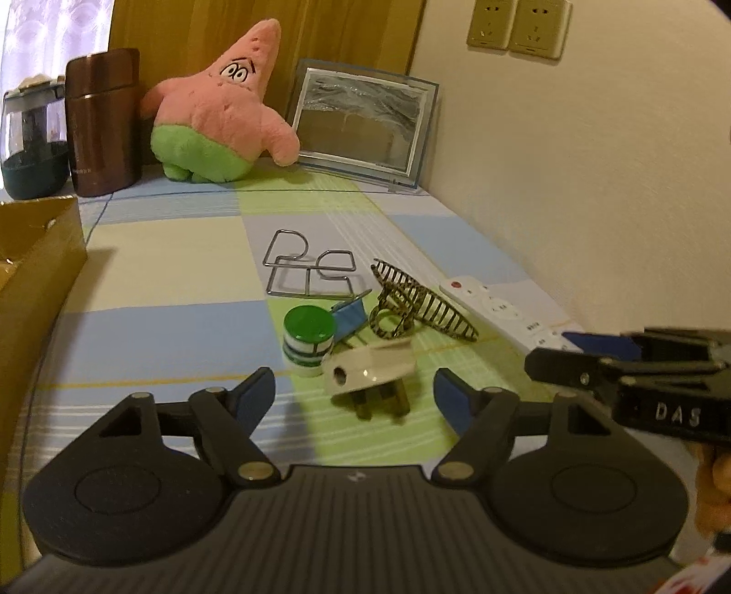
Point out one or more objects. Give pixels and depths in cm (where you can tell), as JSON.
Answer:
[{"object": "brown flask", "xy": [103, 123], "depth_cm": 30.2}, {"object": "white plug adapter", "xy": [370, 365], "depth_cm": 16.3}, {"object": "pink star plush", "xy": [219, 109], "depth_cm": 33.9}, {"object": "blue binder clip", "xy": [349, 317], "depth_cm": 23.2}, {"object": "green-capped small jar", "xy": [308, 336], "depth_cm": 18.6}, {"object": "dark glass jar", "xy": [32, 141]}]

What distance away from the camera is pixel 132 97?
0.32m

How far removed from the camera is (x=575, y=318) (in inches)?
12.23

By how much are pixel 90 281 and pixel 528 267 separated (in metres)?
0.45

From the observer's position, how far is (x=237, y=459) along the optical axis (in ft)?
0.21

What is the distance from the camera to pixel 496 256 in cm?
38.5

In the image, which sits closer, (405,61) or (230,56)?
(230,56)

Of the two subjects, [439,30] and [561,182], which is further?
[439,30]

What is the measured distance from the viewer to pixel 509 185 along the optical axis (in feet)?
1.25

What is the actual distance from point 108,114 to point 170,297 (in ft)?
0.96

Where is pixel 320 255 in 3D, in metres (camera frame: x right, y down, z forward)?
(-0.033, -0.031, 0.310)

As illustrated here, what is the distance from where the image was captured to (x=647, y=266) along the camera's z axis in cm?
23.0

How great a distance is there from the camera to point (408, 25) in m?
0.46

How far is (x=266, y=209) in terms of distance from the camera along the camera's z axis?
0.37 m

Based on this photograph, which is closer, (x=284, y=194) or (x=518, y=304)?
(x=518, y=304)

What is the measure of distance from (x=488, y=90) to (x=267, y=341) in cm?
41.4

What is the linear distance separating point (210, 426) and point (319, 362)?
120mm

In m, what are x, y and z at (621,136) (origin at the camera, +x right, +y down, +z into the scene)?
(0.257, -0.148, 0.231)
